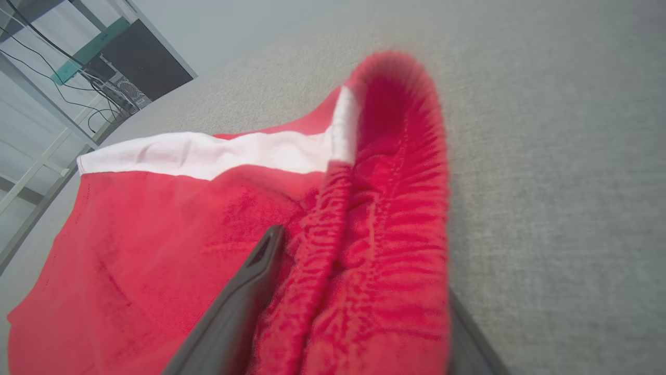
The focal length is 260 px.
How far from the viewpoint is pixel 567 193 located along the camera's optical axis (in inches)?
3.22

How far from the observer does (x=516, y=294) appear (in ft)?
0.245

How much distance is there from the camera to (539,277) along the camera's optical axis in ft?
0.243

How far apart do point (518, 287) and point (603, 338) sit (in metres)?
0.022

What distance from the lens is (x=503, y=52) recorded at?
5.17 inches

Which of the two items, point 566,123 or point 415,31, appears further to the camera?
point 415,31

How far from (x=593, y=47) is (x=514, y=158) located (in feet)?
0.236

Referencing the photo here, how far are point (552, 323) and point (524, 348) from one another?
0.034 feet

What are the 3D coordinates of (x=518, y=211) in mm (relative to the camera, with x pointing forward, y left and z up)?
(86, -64, -9)

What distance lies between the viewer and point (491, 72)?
0.127 m

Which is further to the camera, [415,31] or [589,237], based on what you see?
[415,31]

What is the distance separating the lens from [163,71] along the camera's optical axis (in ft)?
3.413

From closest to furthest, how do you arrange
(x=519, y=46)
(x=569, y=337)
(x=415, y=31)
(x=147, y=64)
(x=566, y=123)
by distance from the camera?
(x=569, y=337) → (x=566, y=123) → (x=519, y=46) → (x=415, y=31) → (x=147, y=64)

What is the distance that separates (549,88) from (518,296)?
0.296 feet

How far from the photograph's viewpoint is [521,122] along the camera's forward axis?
0.103 m

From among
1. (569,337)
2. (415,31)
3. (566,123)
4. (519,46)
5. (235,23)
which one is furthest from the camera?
(235,23)

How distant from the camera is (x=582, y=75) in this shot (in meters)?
0.103

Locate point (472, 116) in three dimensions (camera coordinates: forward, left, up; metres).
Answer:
(0.116, -0.064, 0.032)

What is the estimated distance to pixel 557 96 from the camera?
0.102 m

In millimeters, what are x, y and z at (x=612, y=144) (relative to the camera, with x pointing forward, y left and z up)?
(83, -96, 14)

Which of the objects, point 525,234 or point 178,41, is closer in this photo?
point 525,234

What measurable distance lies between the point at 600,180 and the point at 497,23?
120 millimetres
